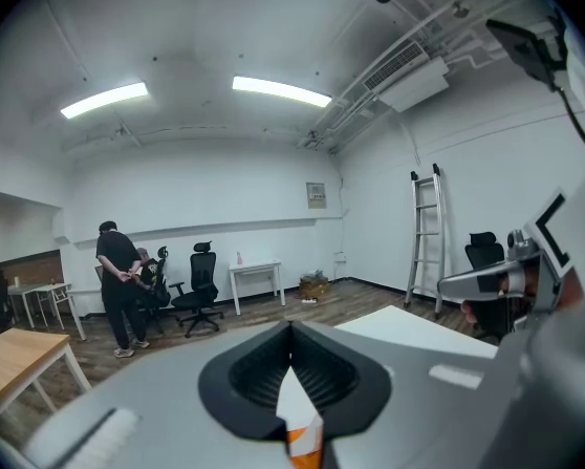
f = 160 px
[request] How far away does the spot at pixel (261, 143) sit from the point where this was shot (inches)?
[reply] 104.7 in.
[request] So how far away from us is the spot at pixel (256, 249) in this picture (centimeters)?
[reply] 262.9 cm.
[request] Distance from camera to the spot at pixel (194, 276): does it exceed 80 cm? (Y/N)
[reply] Y.
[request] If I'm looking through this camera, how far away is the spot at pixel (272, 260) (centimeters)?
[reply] 258.2 cm.
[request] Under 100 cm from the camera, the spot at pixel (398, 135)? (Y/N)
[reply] N.
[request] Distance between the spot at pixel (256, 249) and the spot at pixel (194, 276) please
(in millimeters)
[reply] 1070 mm.
